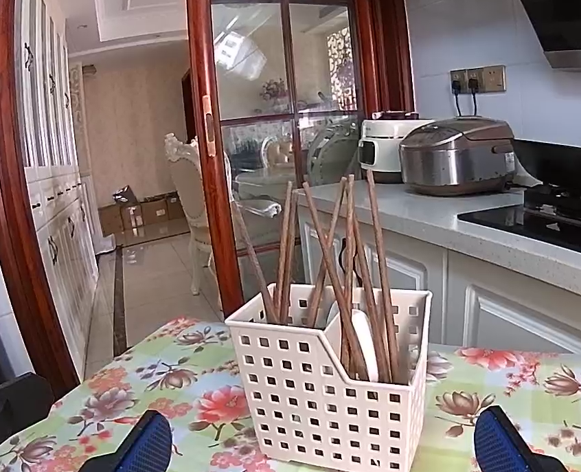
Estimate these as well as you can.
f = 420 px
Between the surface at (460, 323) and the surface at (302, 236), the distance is 2.6 ft.
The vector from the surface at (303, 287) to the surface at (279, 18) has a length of 4.9 ft.
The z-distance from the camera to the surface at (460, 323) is 2.6 ft.
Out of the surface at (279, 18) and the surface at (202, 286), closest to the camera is the surface at (279, 18).
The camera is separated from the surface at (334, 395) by 1.0 ft.
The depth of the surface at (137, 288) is 10.8 ft.
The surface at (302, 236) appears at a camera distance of 4.9 ft.
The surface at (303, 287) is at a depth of 1.3 ft.
